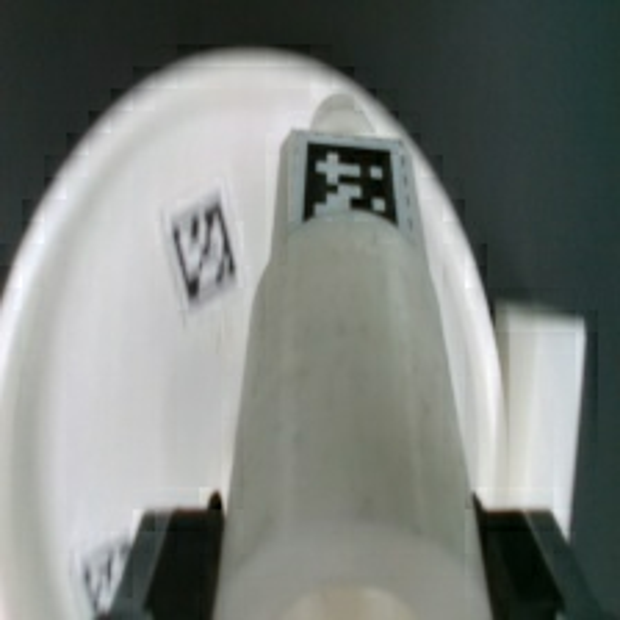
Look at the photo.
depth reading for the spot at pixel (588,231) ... 20 centimetres
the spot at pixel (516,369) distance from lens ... 18 centimetres
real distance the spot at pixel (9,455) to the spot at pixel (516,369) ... 20 centimetres
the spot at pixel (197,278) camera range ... 18 centimetres
